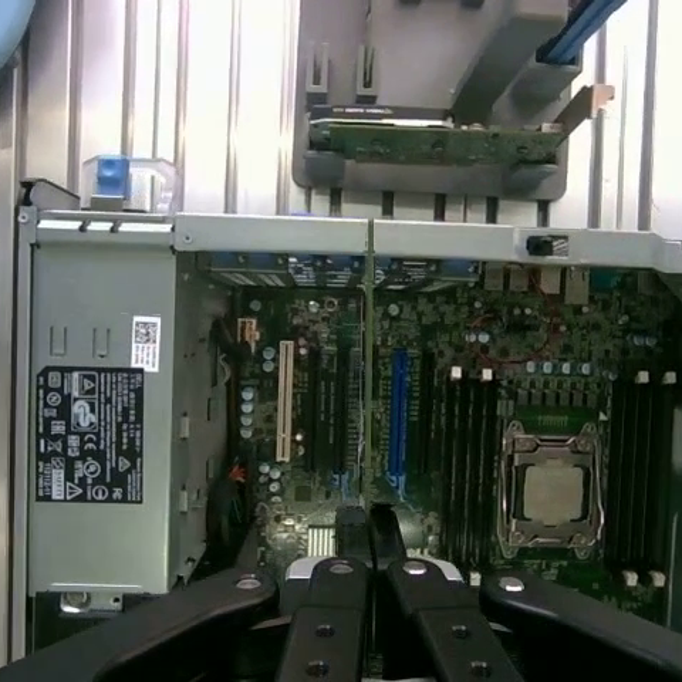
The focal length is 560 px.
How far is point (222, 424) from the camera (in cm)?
38.7
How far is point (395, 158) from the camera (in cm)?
39.2
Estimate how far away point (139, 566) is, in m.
0.264
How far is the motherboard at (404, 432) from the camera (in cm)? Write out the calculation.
Real size ≈ 32.0 cm
Edge pixels: (234, 424), (667, 446)
Apparent size = √((667 - 234)² + (446 - 424)²) = 434 px
Depth = focal length · real size / apparent size = 560 · 32.0 / 434 = 41.3 cm
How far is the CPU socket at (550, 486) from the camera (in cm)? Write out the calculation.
Real size ≈ 8.3 cm
Edge pixels: (549, 547), (552, 434)
Apparent size = √((552 - 549)² + (547 - 434)²) = 113 px
Depth = focal length · real size / apparent size = 560 · 8.3 / 113 = 41.1 cm
